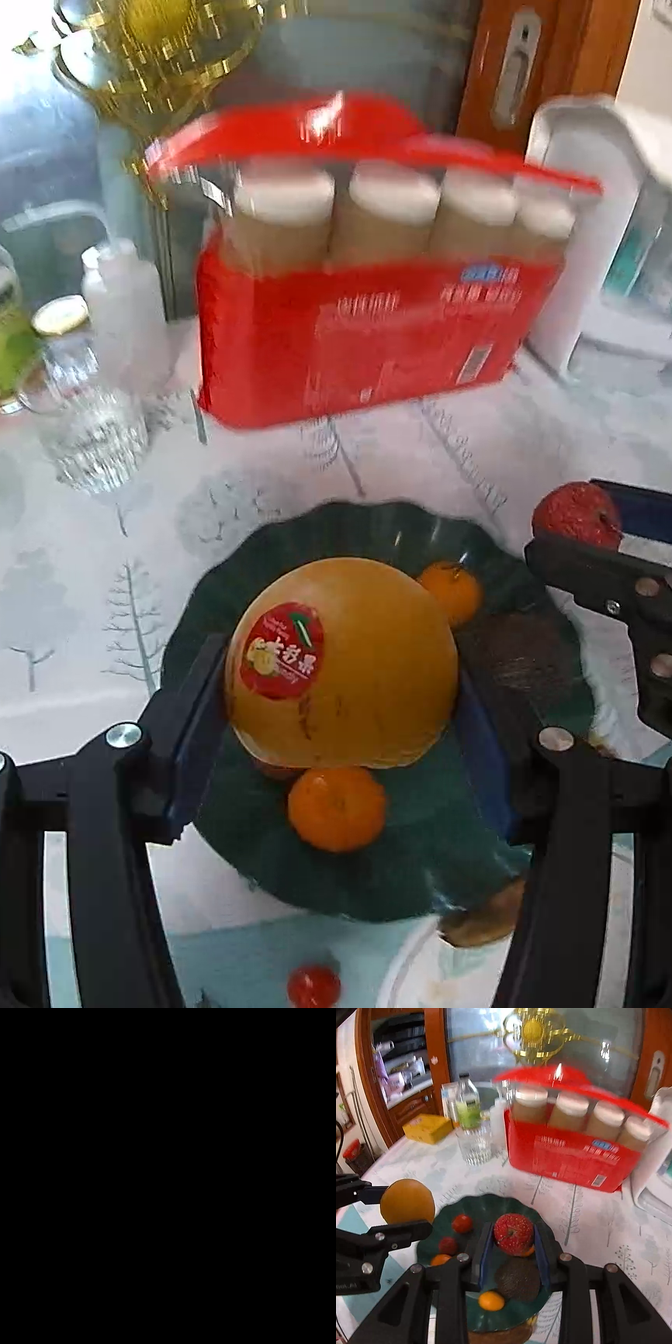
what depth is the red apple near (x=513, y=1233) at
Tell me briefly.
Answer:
Looks like 10.0 cm.
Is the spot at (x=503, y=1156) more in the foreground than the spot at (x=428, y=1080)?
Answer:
yep
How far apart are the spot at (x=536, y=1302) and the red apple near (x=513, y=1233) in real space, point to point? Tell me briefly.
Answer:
Estimated: 16.4 cm.
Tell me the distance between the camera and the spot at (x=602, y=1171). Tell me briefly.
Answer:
Roughly 27.2 cm from the viewpoint.
